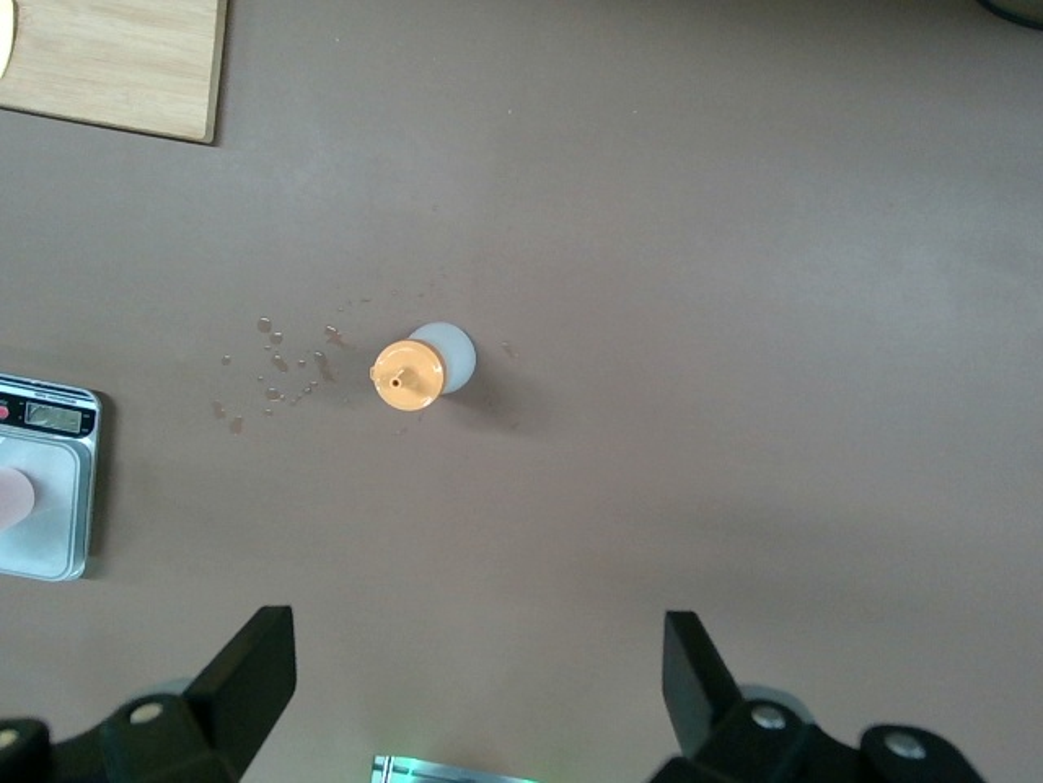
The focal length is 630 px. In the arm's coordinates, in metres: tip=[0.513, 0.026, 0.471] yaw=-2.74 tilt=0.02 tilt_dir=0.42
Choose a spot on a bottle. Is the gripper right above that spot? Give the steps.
Bottle: at (426, 371)
Where the gripper would land: (521, 398)
Error right in the image: about -0.067 m
Error up in the image: about 0.042 m
Image right, in the arm's axes = (cos(yaw), sin(yaw)) = (cos(-2.74), sin(-2.74)) = (-0.920, -0.391)
Image up, in the arm's axes = (-sin(yaw), cos(yaw)) = (0.391, -0.920)
Move = error right * image right + error up * image up = -0.067 * (-0.920, -0.391) + 0.042 * (0.391, -0.920) = (0.078, -0.012) m
Goal = tip + move = (0.513, 0.026) + (0.078, -0.012) = (0.591, 0.014) m
Distance to move = sqrt(0.078^2 + (-0.012)^2) = 0.079 m
Lined up (within 0.02 m)? 0.079 >= 0.02, so no
